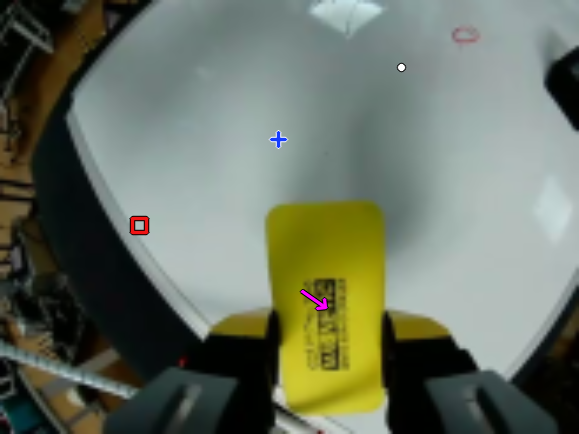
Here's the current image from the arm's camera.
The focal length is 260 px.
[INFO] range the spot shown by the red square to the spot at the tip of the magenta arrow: 18 cm
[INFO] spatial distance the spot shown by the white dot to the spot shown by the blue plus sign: 12 cm
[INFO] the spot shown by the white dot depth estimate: 17 cm
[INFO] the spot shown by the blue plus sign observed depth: 19 cm
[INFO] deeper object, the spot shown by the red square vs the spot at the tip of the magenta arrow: the spot shown by the red square
